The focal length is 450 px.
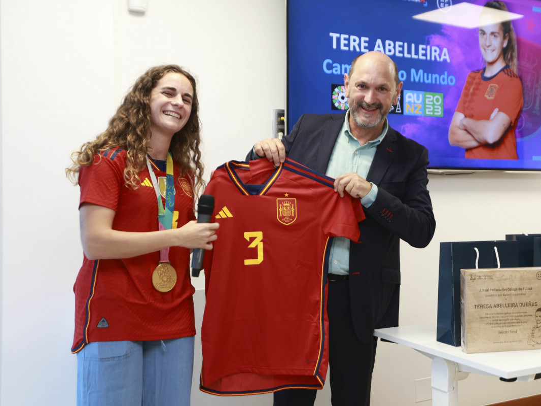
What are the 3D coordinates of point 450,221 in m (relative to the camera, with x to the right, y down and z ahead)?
(1.24, 0.13, 3.14)

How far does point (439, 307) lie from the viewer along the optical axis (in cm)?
156

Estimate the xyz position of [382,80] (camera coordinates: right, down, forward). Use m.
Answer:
(0.43, -0.47, 1.75)

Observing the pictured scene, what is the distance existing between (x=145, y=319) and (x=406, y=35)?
235 centimetres

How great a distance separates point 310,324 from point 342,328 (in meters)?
0.13

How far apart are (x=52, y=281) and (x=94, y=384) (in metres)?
1.02

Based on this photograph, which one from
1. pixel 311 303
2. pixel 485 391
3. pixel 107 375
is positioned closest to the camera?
pixel 107 375

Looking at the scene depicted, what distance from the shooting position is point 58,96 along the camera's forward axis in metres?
2.17

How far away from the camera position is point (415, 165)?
5.97ft

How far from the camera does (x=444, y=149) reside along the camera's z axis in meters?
2.96

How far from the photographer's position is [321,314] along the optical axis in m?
1.63

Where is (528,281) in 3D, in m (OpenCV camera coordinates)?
(0.84, 0.25, 1.48)

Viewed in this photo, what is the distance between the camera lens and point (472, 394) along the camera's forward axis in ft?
10.5

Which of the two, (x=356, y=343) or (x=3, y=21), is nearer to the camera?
(x=356, y=343)

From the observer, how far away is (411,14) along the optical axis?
9.29 feet

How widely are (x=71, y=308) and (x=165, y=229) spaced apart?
107cm

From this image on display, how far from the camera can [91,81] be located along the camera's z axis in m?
2.22

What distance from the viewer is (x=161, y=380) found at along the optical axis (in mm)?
1440

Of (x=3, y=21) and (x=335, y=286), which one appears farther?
(x=3, y=21)

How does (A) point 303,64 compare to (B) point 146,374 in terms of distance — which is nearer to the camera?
(B) point 146,374

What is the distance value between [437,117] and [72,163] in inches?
86.6

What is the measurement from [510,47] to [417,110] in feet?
3.03

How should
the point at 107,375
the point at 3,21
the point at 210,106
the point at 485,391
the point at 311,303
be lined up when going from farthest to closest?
the point at 485,391
the point at 210,106
the point at 3,21
the point at 311,303
the point at 107,375
